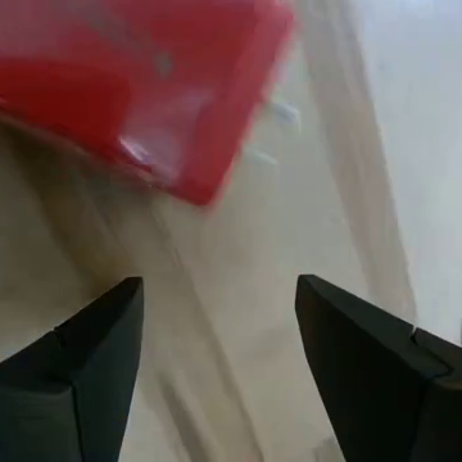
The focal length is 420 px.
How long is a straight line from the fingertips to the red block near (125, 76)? 6.2 cm in a straight line.
